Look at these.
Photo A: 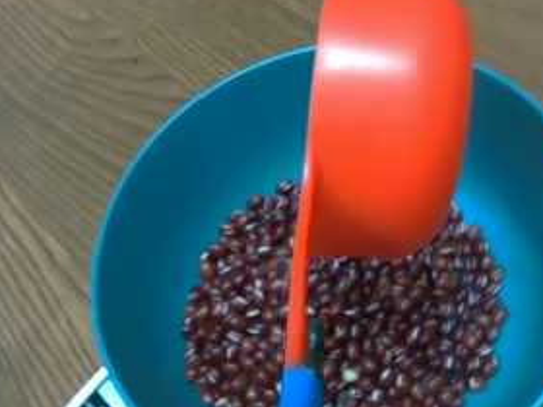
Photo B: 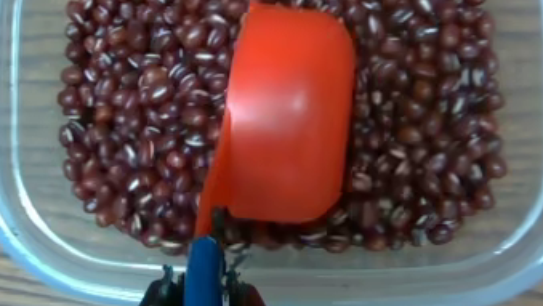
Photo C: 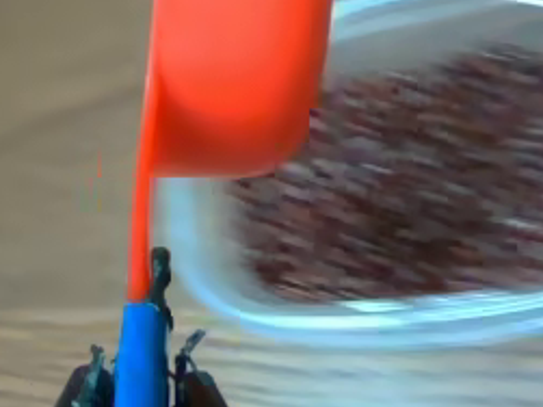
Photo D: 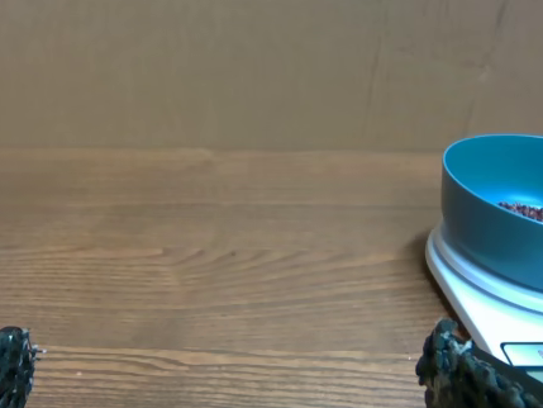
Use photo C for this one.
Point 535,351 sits 28.6 centimetres from the camera.
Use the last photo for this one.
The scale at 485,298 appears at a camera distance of 32.6 centimetres.
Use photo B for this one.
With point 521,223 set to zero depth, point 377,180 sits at -4.0 centimetres.
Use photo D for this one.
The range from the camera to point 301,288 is 35.8 centimetres.
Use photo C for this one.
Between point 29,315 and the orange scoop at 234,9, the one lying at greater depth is point 29,315.
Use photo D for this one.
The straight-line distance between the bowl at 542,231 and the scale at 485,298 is 7.5 centimetres.
